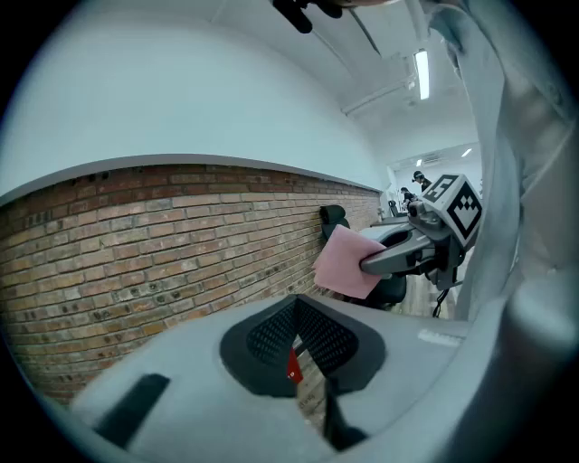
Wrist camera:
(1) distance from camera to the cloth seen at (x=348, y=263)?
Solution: 19.6 cm
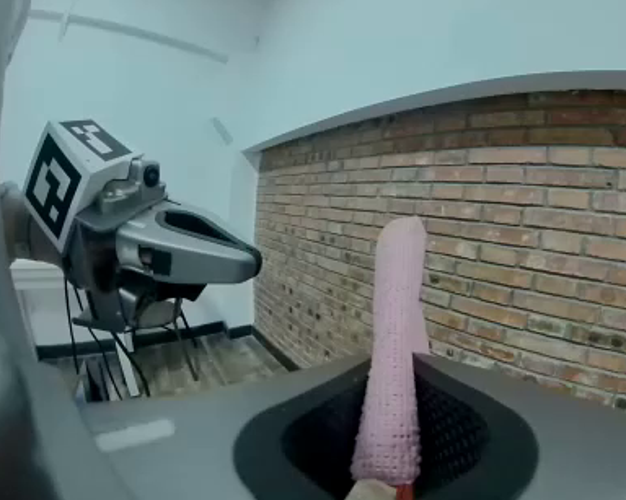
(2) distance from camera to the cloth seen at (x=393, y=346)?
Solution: 8.9 cm
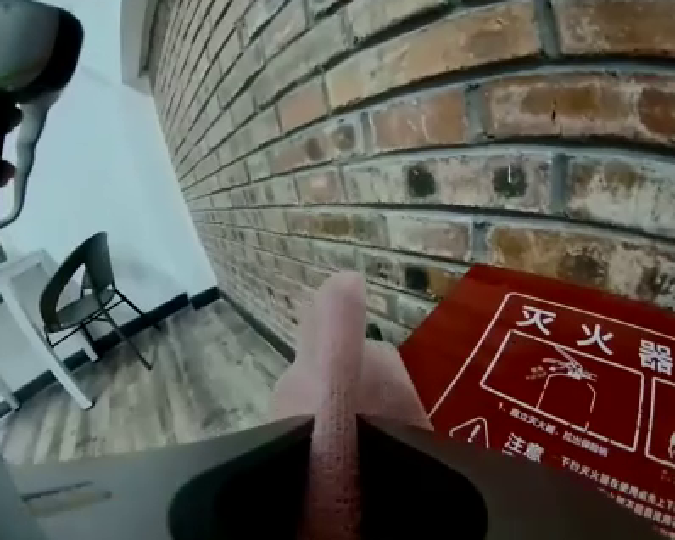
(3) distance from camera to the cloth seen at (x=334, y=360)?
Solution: 9.9 cm
